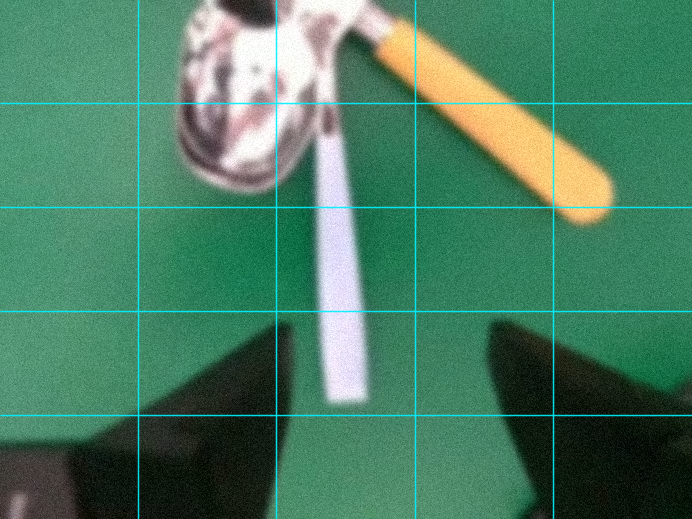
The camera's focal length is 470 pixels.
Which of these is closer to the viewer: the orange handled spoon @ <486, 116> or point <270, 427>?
point <270, 427>

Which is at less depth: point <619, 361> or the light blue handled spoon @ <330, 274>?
the light blue handled spoon @ <330, 274>

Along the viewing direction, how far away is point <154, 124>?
around 6 inches

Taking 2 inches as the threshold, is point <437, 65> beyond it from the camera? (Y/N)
Y

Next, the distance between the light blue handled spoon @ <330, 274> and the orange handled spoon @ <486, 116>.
around 3 inches

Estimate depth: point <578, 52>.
around 6 inches

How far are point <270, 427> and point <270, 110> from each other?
around 3 inches

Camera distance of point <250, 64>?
around 5 inches

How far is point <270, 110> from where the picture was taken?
around 5 inches

